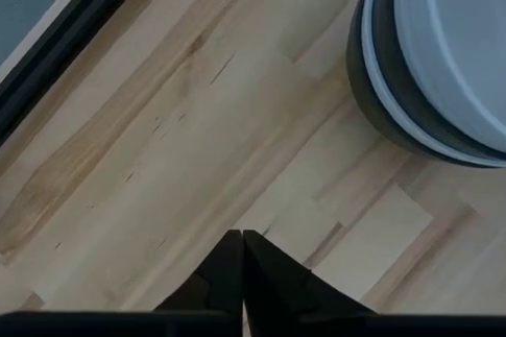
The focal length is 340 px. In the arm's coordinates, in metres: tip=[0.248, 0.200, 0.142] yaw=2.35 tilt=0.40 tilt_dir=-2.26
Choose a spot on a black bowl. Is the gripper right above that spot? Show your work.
Black bowl: pixel (368, 91)
Going straight down, the gripper lands at: (238, 224)
Offset right in the picture ~ 0.073 m
Offset up in the picture ~ 0.078 m
Picture right, in the arm's axes = (cos(yaw), sin(yaw)) = (cos(2.35), sin(2.35)) = (-0.703, 0.711)
Picture up, in the arm's axes = (-sin(yaw), cos(yaw)) = (-0.711, -0.703)
Move = offset right * picture right + offset up * picture up = 0.073 * (-0.703, 0.711) + 0.078 * (-0.711, -0.703) = (-0.107, -0.003) m
Goal = tip + move = (0.248, 0.200) + (-0.107, -0.003) = (0.141, 0.197) m
Distance to move = sqrt((-0.107)**2 + (-0.003)**2) = 0.107 m
Lined up (within 0.02 m)? 0.107 >= 0.02, so no
